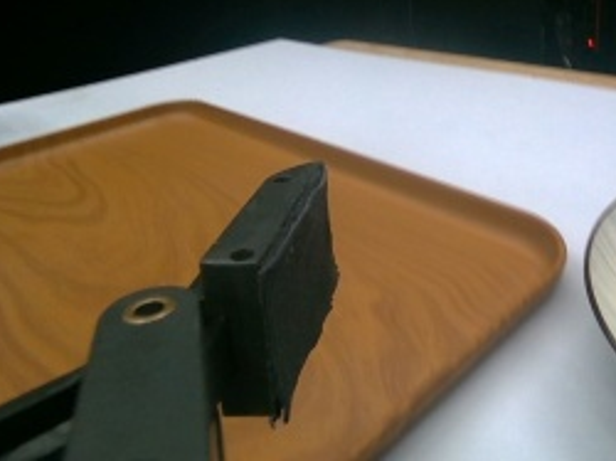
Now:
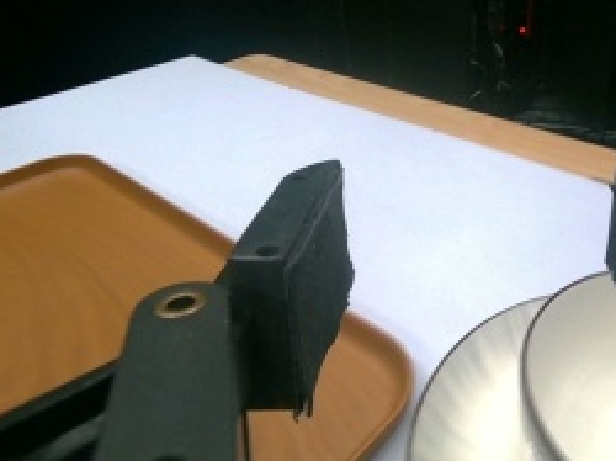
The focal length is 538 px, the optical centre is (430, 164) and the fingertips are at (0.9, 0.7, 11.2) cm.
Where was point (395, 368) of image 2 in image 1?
[537, 242]
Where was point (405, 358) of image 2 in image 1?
[551, 229]
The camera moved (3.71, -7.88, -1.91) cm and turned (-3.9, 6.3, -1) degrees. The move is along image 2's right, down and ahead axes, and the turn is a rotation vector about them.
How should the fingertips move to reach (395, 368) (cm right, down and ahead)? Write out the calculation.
Match in image 1: (537, 242)
Lens distortion: small
With the camera's turn undone = (537, 242) rotated by (3.9, -6.3, 1) degrees = (475, 205)
Disparity in y = 205 − 368 = -163 px
Pixels from centre = 205 − 164 = 41 px
Depth = (focal length × move down − pixels from centre × move ahead) / disparity = (538 × (-7.88) − 41 × (-1.91)) / (-163) = (-4239.44 − (-78.31)) / (-163) = -4161.13 / (-163) = 25.5 cm
Right of the camera = (x − centre x) × depth / focal length = (395 − 430) × 25.5 / 538 = -1.7 cm
Down from the camera = (y − centre y) × depth / focal length = (368 − 164) × 25.5 / 538 = 9.7 cm
Offset = (right, down, depth) − fingertips = (-1.7, 9.7, 25.5) − (0.9, 0.7, 11.2) = (-2.6, 9.0, 14.3) cm
Would closing now pinch that exact spot? no
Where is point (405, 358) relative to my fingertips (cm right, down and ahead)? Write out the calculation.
Match in image 1: (551, 229)
Lens distortion: small
With the camera's turn undone = (551, 229) rotated by (3.9, -6.3, 1) degrees = (489, 193)
Disparity in y = 193 − 358 = -165 px
Pixels from centre = 193 − 164 = 29 px
Depth = (focal length × move down − pixels from centre × move ahead) / disparity = (538 × (-7.88) − 29 × (-1.91)) / (-165) = (-4239.44 − (-55.39)) / (-165) = -4184.05 / (-165) = 25.4 cm
Right of the camera = (x − centre x) × depth / focal length = (405 − 430) × 25.4 / 538 = -1.2 cm
Down from the camera = (y − centre y) × depth / focal length = (358 − 164) × 25.4 / 538 = 9.2 cm
Offset = (right, down, depth) − fingertips = (-1.2, 9.2, 25.4) − (0.9, 0.7, 11.2) = (-2.1, 8.5, 14.2) cm
Would closing now pinch that exact spot? no
